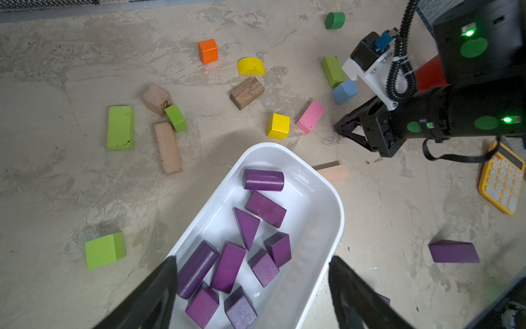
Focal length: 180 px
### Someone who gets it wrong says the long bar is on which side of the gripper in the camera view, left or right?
right

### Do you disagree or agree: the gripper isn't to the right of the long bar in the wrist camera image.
disagree

